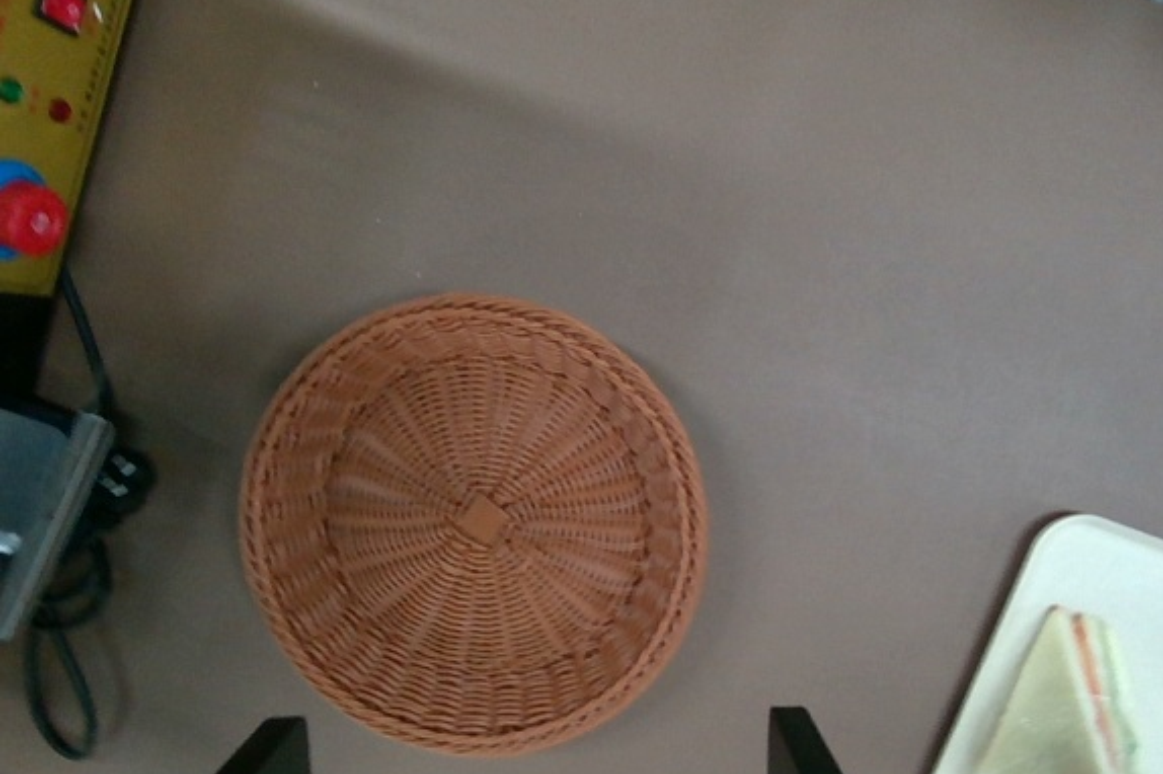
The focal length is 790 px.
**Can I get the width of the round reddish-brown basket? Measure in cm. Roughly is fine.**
Side to side, the width of the round reddish-brown basket is about 29 cm.

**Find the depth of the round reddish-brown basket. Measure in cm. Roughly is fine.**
The depth of the round reddish-brown basket is 52 cm.

